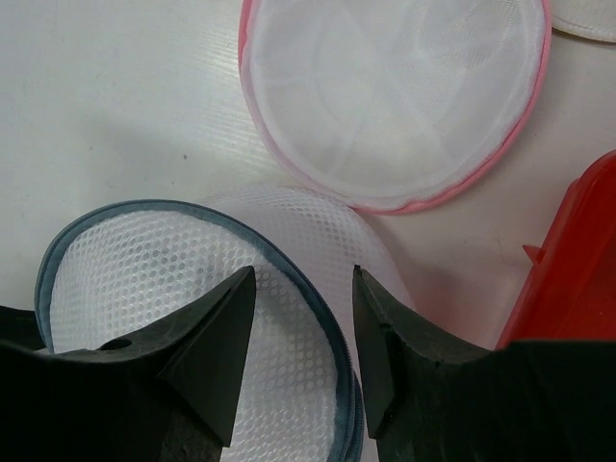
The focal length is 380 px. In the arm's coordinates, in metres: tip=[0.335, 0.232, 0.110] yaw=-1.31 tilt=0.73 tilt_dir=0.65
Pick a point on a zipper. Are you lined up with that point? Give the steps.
Zipper: at (353, 432)
Going straight down, the gripper lands at: (303, 274)
Error right in the picture ≈ 0.024 m
Error up in the picture ≈ -0.062 m
Picture right, in the arm's axes = (cos(yaw), sin(yaw)) = (cos(-1.31), sin(-1.31)) = (0.258, -0.966)
Picture up, in the arm's axes = (-sin(yaw), cos(yaw)) = (0.966, 0.258)
Move = error right * picture right + error up * picture up = 0.024 * (0.258, -0.966) + (-0.062) * (0.966, 0.258) = (-0.054, -0.039) m
Goal = tip + move = (0.335, 0.232) + (-0.054, -0.039) = (0.281, 0.193) m
Length of the move = sqrt((-0.054)^2 + (-0.039)^2) = 0.067 m
Lined up (within 0.02 m)? 0.067 >= 0.02, so no
